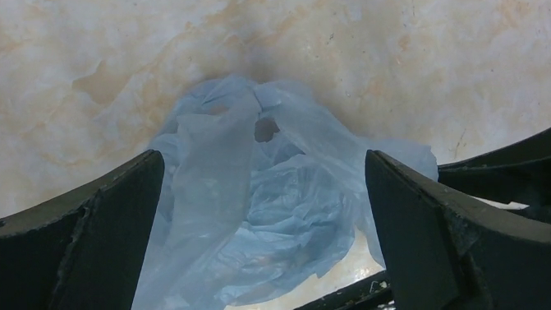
how much further forward from the gripper tips to the trash bag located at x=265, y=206
A: 4.4 centimetres
B: 19.0 centimetres
C: 2.1 centimetres
D: 9.1 centimetres
C
What's the left-right separation from the fingertips to the trash bag?
Right by 0.2 centimetres
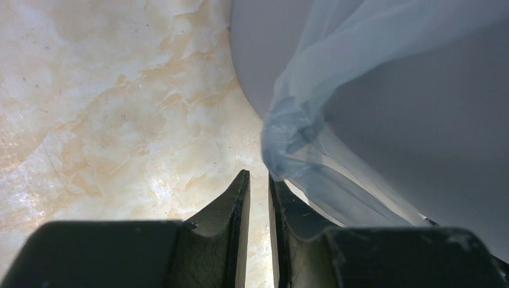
how much further forward from the gripper tips to the trash bag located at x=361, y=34
A: 4.5 centimetres
B: 2.6 centimetres
C: 1.5 centimetres
B
What's the left-right separation from the fingertips to the trash bag?
A: right by 4.4 centimetres
B: left by 4.4 centimetres
A
